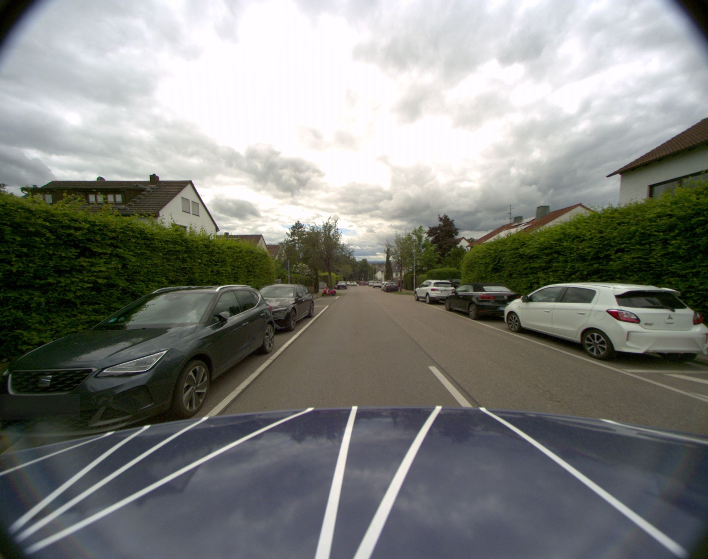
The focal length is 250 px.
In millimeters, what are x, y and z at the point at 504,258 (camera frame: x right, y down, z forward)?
(8353, -1324, 13921)

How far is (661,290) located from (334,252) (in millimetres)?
23939

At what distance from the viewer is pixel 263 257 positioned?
46.6 feet

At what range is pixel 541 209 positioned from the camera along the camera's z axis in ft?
96.4

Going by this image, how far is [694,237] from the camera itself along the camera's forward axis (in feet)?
20.1

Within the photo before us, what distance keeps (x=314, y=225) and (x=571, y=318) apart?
2737cm

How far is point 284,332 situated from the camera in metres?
7.38

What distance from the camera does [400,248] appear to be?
30.8 m

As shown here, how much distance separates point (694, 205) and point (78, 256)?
13.8 meters

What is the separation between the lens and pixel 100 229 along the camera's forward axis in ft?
16.5

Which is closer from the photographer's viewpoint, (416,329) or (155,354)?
(155,354)

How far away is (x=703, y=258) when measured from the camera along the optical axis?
5952 mm

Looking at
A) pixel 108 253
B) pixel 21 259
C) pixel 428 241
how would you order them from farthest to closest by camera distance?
pixel 428 241 > pixel 108 253 > pixel 21 259

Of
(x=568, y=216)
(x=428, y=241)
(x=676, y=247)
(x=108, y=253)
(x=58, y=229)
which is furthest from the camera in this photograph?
(x=428, y=241)

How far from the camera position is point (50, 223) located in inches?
167

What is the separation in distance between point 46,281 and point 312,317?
751 centimetres

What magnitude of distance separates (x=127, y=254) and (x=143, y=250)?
494 mm

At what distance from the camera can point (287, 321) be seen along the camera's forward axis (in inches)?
292

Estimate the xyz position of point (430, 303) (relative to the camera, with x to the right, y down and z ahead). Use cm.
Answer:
(461, 129, 1529)

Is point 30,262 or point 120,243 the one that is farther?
point 120,243

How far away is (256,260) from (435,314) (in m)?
9.52

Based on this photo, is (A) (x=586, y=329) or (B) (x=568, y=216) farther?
(B) (x=568, y=216)

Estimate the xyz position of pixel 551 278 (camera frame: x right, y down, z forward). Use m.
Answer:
(7.90, -0.16, 10.00)
